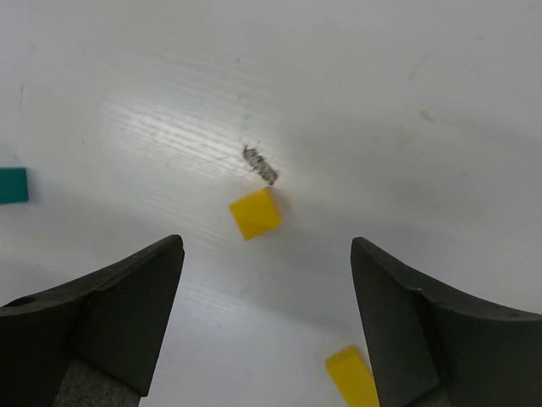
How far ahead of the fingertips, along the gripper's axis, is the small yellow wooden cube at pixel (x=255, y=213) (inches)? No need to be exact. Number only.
2

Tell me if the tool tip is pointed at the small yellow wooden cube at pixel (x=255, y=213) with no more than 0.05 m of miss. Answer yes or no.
yes

